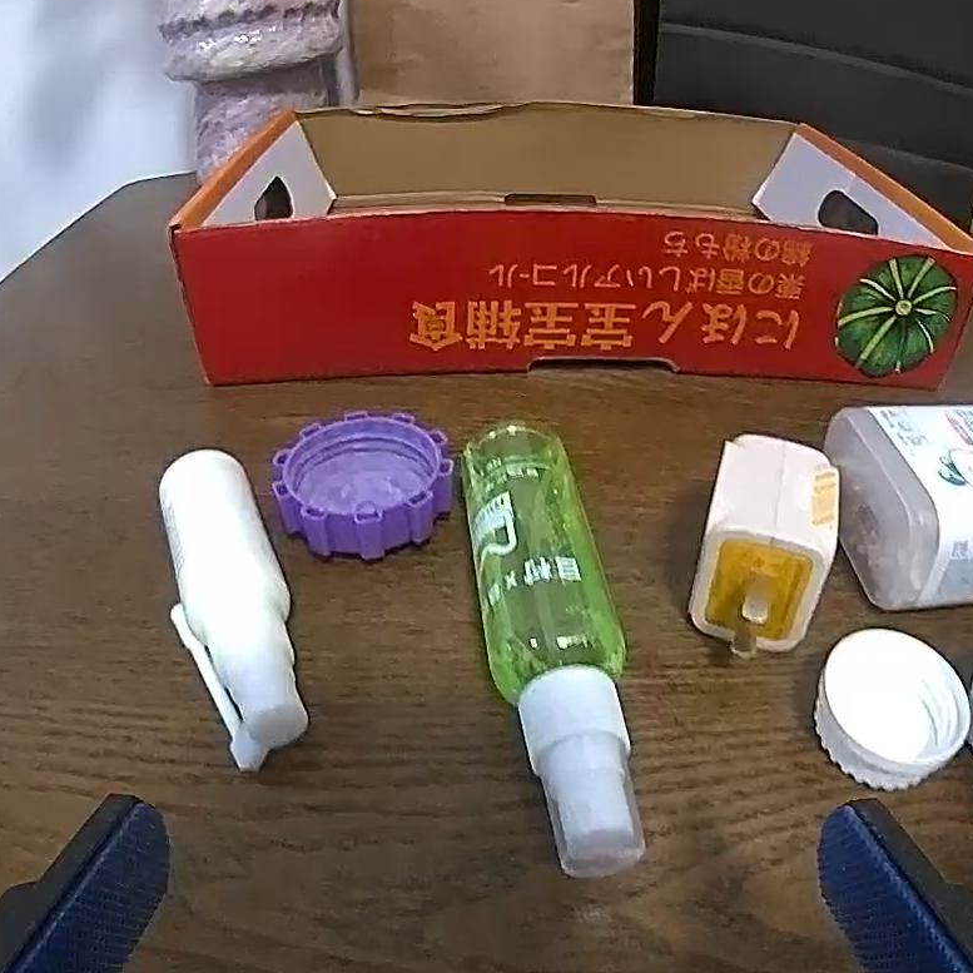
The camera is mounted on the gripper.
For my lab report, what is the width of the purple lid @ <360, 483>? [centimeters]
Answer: 5.2cm wide.
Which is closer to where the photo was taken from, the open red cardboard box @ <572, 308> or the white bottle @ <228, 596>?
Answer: Pretty sure it's the white bottle.
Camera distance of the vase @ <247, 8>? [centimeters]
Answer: About 37.8cm from the camera.
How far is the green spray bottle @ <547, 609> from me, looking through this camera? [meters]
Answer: That's 0.172m.
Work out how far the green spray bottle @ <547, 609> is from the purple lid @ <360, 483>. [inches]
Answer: Roughly 3.3in in a straight line.
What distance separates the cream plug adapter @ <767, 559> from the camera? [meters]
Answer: Depth: 0.179m.
